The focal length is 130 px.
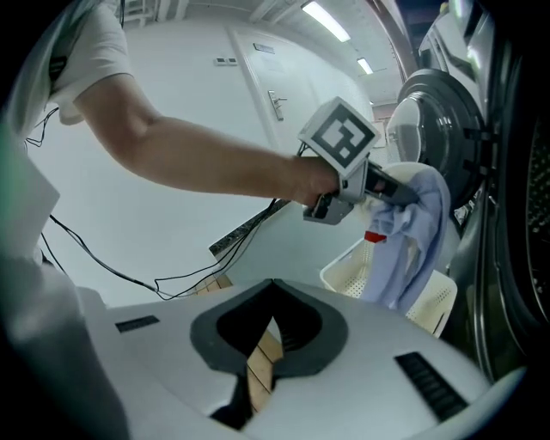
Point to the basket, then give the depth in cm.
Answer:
[348,273], 44.5 cm

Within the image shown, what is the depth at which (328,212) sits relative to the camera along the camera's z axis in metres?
0.183

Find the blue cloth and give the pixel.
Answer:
(412, 231)

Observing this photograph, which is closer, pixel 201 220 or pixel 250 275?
pixel 250 275

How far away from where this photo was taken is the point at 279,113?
3.698ft

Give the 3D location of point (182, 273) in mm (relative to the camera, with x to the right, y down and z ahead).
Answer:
(-706, 429, 810)

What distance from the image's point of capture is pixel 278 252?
30.99 inches

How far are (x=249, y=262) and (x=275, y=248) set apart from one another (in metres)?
0.187

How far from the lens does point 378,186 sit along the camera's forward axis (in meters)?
0.135

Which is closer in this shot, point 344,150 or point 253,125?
point 344,150

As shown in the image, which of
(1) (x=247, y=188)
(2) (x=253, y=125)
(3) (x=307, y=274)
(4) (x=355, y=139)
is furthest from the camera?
(2) (x=253, y=125)

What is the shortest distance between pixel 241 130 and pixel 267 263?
104.5 cm

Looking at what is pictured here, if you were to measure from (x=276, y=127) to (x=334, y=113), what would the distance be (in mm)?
1300

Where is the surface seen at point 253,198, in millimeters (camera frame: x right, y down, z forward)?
(-193, -160, 1119)

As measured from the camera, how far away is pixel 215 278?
88.6cm

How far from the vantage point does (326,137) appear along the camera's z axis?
0.392 feet

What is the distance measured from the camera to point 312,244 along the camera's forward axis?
0.748m

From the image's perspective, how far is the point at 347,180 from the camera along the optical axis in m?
0.135

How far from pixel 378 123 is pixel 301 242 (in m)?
4.465
